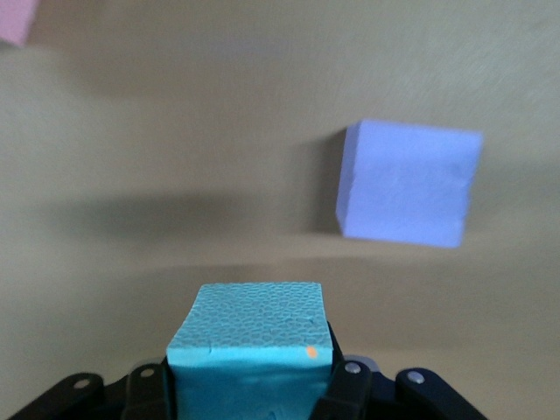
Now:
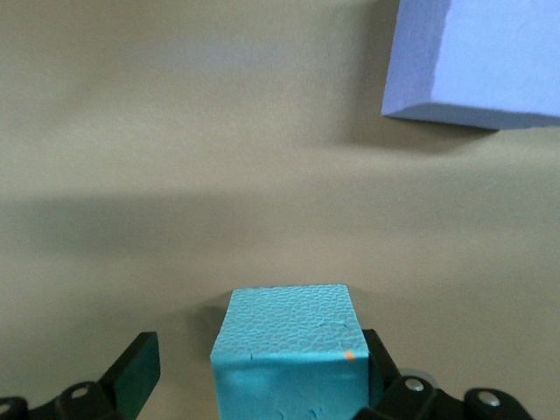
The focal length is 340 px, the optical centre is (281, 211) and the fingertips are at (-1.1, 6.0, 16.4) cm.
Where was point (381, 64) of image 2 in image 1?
[335, 183]
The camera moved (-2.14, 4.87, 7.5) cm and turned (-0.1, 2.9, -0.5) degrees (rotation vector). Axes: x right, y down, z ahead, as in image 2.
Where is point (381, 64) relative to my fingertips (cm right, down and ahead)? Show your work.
Same point in image 1: (335, 183)
Lens distortion: small
Without the rotation = (335, 183) rotated by (0.1, -2.9, 0.5) degrees = (318, 183)
Parallax in y = 183 - 64 = 119 px
Pixels from centre = 183 - 211 = -28 px
Depth = (focal length · move down - pixels from centre · move ahead) / parallax = (340 · 4.87 - (-28) · 7.5) / 119 = (1655.8 - (-210)) / 119 = 1865.8 / 119 = 15.7 cm
Right of the camera = (x - centre x) · depth / focal length = (381 - 281) · 15.7 / 340 = 4.6 cm
Down from the camera = (y - centre y) · depth / focal length = (64 - 211) · 15.7 / 340 = -6.8 cm
Offset = (right, down, depth) - fingertips = (4.6, -6.8, 15.7) - (-1.1, 6.0, 16.4) = (5.7, -12.8, -0.7) cm
Between the fingers? no
